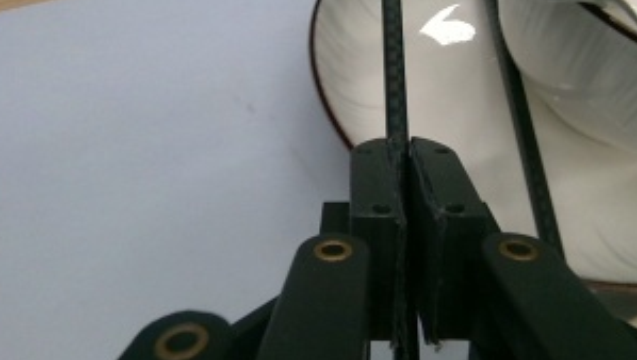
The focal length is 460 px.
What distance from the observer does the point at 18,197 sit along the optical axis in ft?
0.55

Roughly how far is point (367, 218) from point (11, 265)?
0.434ft

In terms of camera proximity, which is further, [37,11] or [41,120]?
[37,11]

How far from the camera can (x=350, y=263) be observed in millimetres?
68

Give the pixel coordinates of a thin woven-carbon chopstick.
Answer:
[390, 24]

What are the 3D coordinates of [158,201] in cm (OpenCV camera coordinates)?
(-5.5, 0.7, 16.4)

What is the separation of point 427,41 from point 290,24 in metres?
0.06

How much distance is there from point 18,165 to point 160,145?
1.97 inches

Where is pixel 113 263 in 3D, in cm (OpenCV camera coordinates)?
(-6.5, 2.6, 15.4)

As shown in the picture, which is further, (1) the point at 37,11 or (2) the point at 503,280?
(1) the point at 37,11

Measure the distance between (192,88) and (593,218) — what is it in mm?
156

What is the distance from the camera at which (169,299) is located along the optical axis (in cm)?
14.7

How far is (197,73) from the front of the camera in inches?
7.62

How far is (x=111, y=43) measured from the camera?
20.3 centimetres

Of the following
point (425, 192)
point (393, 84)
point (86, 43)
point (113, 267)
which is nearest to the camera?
point (425, 192)

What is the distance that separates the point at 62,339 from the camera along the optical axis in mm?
143

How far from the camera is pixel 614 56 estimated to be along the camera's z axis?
0.11 metres

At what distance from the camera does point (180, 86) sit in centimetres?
19.0
